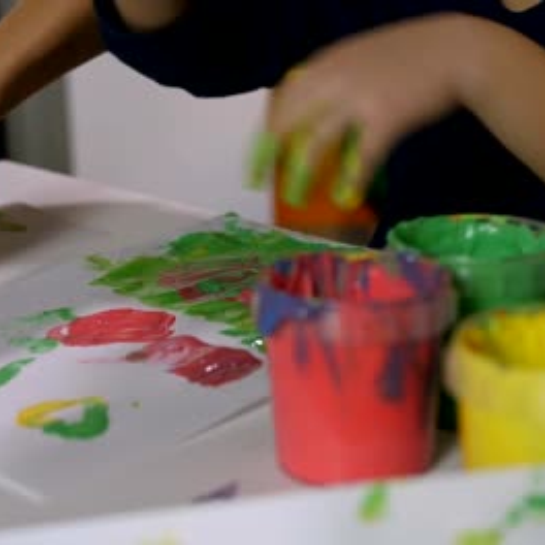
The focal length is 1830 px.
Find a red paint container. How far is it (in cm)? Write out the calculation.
Pixel: (354, 362)
Opposite edges: (349, 479), (358, 259)
Span in pixels = √((358 - 349)² + (479 - 259)²) = 220 px
Actual span ≈ 7.3 cm
Distance = focal length × actual span / span in pixels = 1830 × 7.3 / 220 = 60.7 cm
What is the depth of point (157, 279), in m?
0.843
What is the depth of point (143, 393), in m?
0.702
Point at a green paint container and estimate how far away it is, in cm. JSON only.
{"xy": [490, 265], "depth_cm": 62.3}
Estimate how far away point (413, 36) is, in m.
0.632
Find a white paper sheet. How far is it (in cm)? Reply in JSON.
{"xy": [38, 374], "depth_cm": 72.6}
